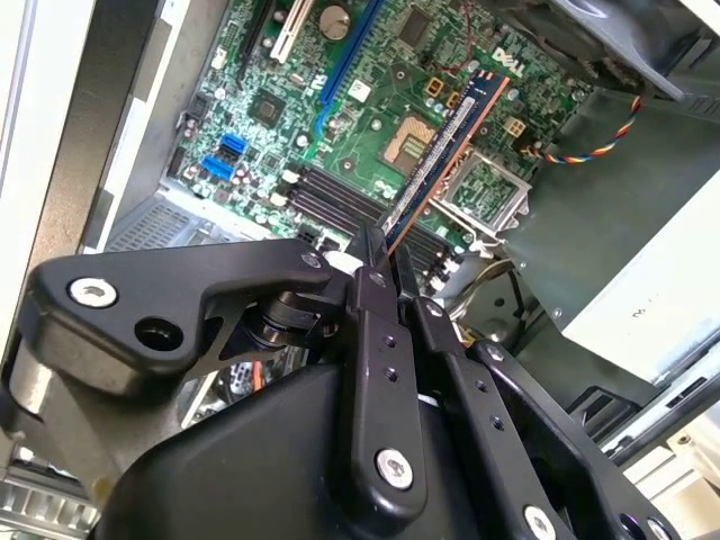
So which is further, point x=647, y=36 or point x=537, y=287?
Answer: Point x=537, y=287
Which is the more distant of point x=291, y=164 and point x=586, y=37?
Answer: Point x=291, y=164
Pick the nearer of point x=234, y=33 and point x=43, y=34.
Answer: Point x=43, y=34
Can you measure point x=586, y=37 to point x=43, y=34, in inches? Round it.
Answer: 9 inches
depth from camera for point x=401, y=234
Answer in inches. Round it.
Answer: 6 inches
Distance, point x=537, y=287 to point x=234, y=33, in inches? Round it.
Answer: 10 inches
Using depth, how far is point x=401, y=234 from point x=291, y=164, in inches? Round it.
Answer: 8 inches
